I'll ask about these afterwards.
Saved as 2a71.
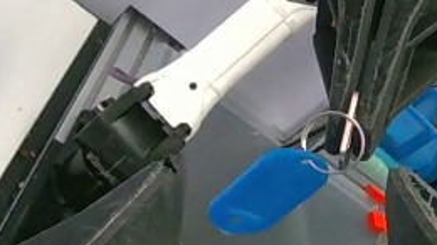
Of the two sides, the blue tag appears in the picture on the right.
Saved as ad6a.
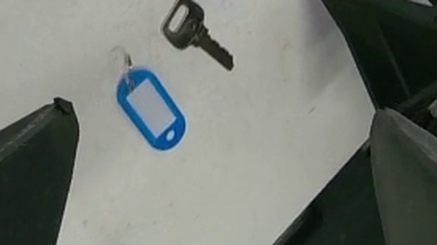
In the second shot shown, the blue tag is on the left.
